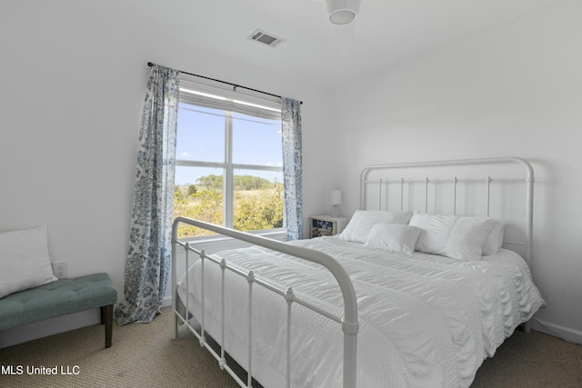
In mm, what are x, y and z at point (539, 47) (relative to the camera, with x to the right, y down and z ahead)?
(1990, -1171, 2338)

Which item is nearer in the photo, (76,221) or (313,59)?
(76,221)

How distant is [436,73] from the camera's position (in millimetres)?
2953

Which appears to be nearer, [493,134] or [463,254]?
[463,254]

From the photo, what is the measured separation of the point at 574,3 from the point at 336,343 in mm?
2988

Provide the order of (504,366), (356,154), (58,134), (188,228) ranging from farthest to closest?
(356,154) > (188,228) > (58,134) > (504,366)

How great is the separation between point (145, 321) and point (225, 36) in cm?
263

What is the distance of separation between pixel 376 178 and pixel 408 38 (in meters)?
1.48

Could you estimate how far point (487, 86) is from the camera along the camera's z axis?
2.61 m

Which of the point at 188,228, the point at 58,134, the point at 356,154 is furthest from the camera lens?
the point at 356,154

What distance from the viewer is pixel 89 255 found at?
238cm

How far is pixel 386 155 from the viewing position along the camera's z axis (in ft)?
11.1

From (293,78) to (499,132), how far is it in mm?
2304

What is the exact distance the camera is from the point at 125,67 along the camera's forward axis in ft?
8.30

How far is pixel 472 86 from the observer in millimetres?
2699

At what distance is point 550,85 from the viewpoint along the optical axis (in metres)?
2.29

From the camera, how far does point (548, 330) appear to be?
2293 mm

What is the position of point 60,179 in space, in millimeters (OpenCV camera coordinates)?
(-1781, -112, 2258)

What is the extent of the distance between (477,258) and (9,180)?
3.40m

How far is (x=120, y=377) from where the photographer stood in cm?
174

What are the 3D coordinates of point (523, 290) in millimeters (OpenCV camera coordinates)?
(1629, 676, 2049)

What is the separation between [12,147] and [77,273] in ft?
3.41

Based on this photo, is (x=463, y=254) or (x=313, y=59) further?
(x=313, y=59)
